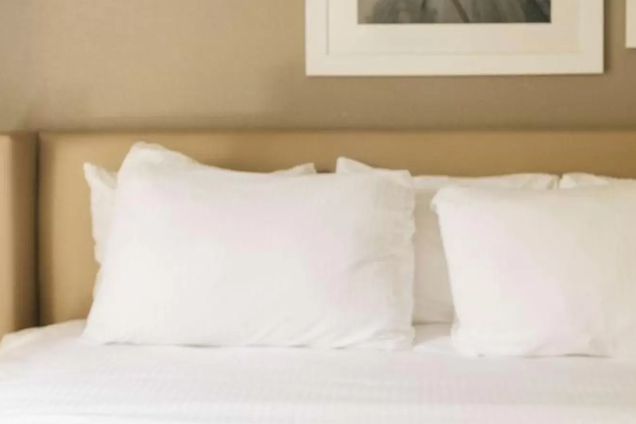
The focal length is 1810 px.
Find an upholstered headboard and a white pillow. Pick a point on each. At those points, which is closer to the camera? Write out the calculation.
Upholstered headboard: at (67, 270), depth ~ 375.0 cm
White pillow: at (256, 259), depth ~ 329.7 cm
Compare the depths: 329.7 < 375.0
Closer: white pillow
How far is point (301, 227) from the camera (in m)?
3.329
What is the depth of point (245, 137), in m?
3.704
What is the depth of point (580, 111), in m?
3.796
